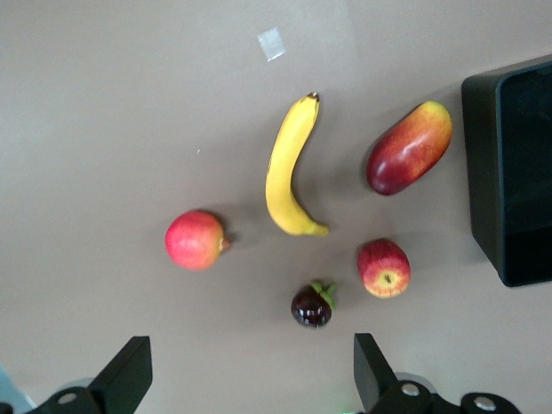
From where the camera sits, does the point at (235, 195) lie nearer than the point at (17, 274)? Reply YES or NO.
YES
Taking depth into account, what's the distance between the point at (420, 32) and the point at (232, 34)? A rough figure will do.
roughly 212 mm
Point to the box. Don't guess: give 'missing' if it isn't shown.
(483, 173)
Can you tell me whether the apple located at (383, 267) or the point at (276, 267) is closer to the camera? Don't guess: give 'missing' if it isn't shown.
That's the apple located at (383, 267).
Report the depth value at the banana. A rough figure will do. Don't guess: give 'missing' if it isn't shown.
It's 426 mm away.
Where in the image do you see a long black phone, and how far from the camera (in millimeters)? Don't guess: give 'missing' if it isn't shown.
missing
